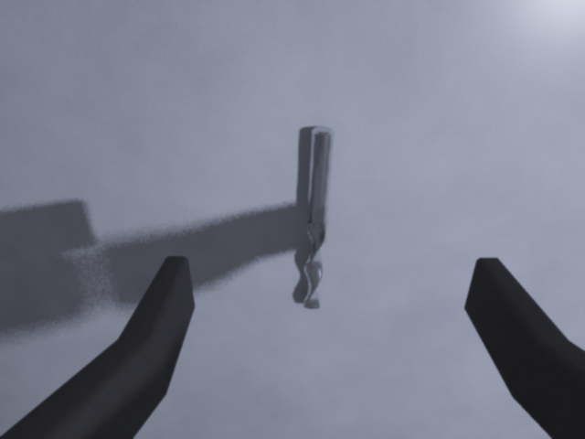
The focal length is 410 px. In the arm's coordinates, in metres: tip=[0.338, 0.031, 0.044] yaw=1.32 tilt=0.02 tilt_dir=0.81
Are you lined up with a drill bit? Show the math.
Drill bit: pixel (317, 208)
Spot straight below the gripper: (319, 208)
Error right in the picture ≈ -0.001 m
Error up in the picture ≈ 0.000 m
Picture right, in the arm's axes = (cos(yaw), sin(yaw)) = (cos(1.32), sin(1.32)) = (0.248, 0.969)
Picture up, in the arm's axes = (-sin(yaw), cos(yaw)) = (-0.969, 0.248)
Move = error right × picture right + error up × picture up = -0.001 × (0.248, 0.969) + 0.000 × (-0.969, 0.248) = (0.000, -0.001) m
Target = tip + move = (0.338, 0.031) + (0.000, -0.001) = (0.338, 0.030) m
Length of the move = √(0.000² + (-0.001)²) = 0.001 m
Lined up (within 0.02 m)? 0.001 < 0.02, so yes
